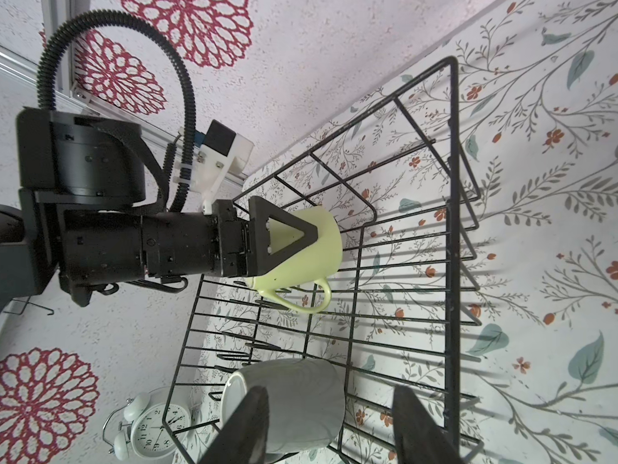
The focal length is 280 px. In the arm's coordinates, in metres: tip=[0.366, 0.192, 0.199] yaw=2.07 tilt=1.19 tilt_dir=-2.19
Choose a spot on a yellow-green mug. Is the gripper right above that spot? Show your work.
Yellow-green mug: at (315, 263)
Spot straight below the gripper: (522, 413)
Gap right in the image ≈ -0.120 m
Gap up in the image ≈ 0.124 m
Image right, in the arm's axes = (cos(yaw), sin(yaw)) = (cos(2.07), sin(2.07)) = (-0.479, 0.878)
Image up, in the arm's axes = (-sin(yaw), cos(yaw)) = (-0.878, -0.479)
Move = gap right × image right + gap up × image up = -0.120 × (-0.479, 0.878) + 0.124 × (-0.878, -0.479) = (-0.051, -0.165) m
New position = tip + move = (0.366, 0.192) + (-0.051, -0.165) = (0.315, 0.027) m
Distance to move = √((-0.051)² + (-0.165)²) = 0.173 m
Lined up (within 0.02 m)? 0.173 ≥ 0.02, so no
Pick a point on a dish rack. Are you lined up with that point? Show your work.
Dish rack: at (256, 344)
Spot straight below the gripper: (522, 413)
Gap right in the image ≈ -0.360 m
Gap up in the image ≈ 0.095 m
Image right, in the arm's axes = (cos(yaw), sin(yaw)) = (cos(2.07), sin(2.07)) = (-0.479, 0.878)
Image up, in the arm's axes = (-sin(yaw), cos(yaw)) = (-0.878, -0.479)
Move = gap right × image right + gap up × image up = -0.360 × (-0.479, 0.878) + 0.095 × (-0.878, -0.479) = (0.089, -0.362) m
New position = tip + move = (0.366, 0.192) + (0.089, -0.362) = (0.455, -0.170) m
Distance to move = √(0.089² + (-0.362)²) = 0.373 m
Lined up (within 0.02 m)? 0.373 ≥ 0.02, so no
